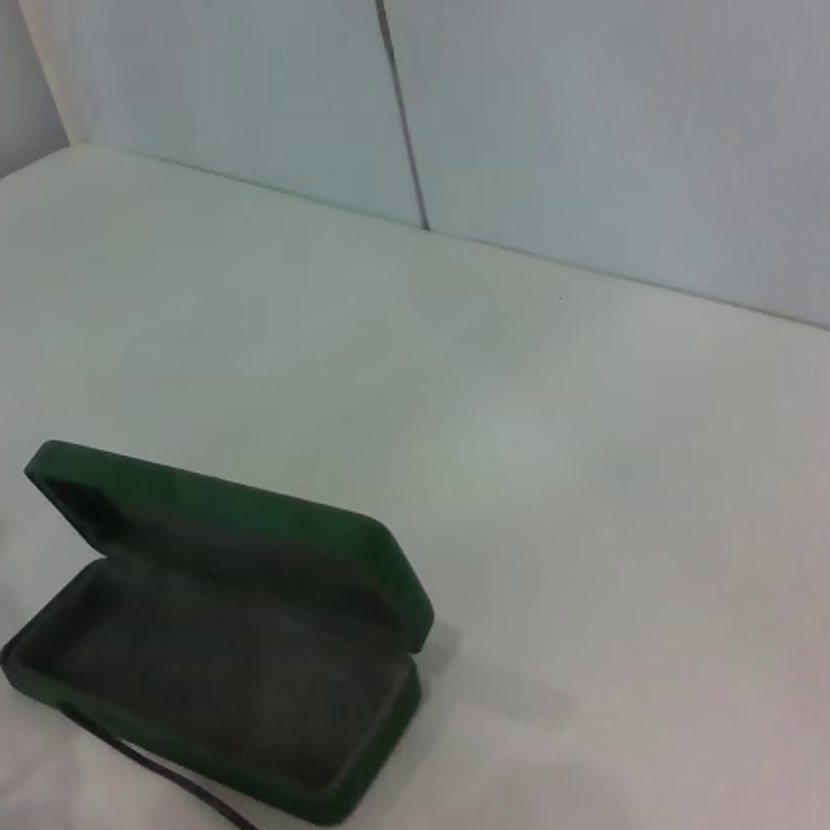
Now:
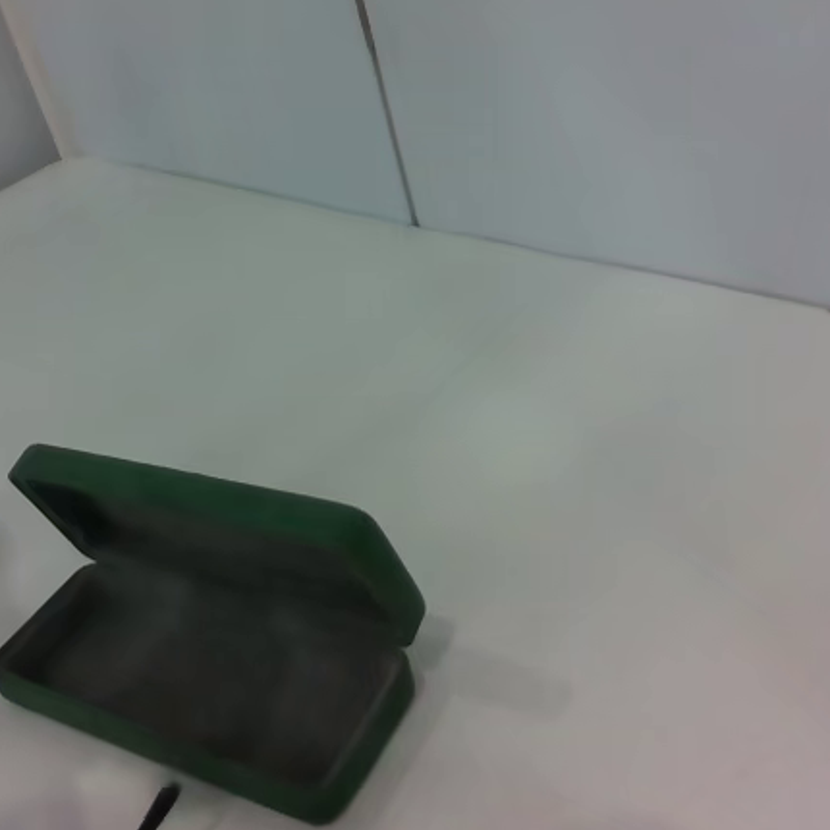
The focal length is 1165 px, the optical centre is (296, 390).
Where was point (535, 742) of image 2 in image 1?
[538, 752]
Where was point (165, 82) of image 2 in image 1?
[179, 74]
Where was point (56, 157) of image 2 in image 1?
[65, 142]
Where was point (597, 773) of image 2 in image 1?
[598, 784]
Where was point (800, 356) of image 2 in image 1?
[805, 377]
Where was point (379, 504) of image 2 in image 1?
[386, 509]
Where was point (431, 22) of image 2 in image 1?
[452, 30]
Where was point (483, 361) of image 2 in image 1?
[491, 370]
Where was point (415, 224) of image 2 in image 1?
[426, 228]
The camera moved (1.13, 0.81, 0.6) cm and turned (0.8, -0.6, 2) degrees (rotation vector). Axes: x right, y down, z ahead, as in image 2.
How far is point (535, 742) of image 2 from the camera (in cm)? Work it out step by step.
In image 1: (538, 752)
Lens distortion: small
With the camera's turn undone = (538, 752) rotated by (-0.8, 0.6, -2) degrees = (565, 762)
Parallax in x = 565 - 535 = 30 px
Pixels from centre = 565 - 296 = 269 px
Depth = (focal length × move right - pixels from centre × move ahead) / parallax = (1165 × 1.13 - 269 × 0.6) / 30 = (1316.45 - 161.4) / 30 = 1155.05 / 30 = 38.5 cm
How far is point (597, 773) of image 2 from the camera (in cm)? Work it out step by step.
In image 1: (598, 784)
Lens distortion: small
With the camera's turn undone = (598, 784) rotated by (-0.8, 0.6, -2) degrees = (627, 792)
Parallax in x = 627 - 597 = 30 px
Pixels from centre = 627 - 296 = 331 px
Depth = (focal length × move right - pixels from centre × move ahead) / parallax = (1165 × 1.13 - 331 × 0.6) / 30 = (1316.45 - 198.6) / 30 = 1117.85 / 30 = 37.3 cm
